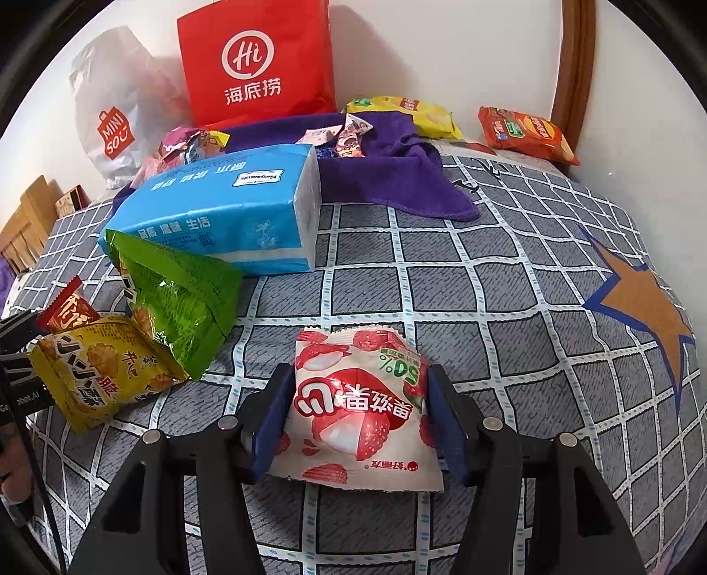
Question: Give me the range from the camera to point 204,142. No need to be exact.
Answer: ~7 in

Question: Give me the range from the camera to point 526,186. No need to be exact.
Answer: ~10 in

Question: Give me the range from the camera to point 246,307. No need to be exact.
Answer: ~6 in

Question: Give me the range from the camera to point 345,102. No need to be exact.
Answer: ~16 in

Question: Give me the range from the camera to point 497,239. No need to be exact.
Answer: ~7 in

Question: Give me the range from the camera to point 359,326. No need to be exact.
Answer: ~5 in

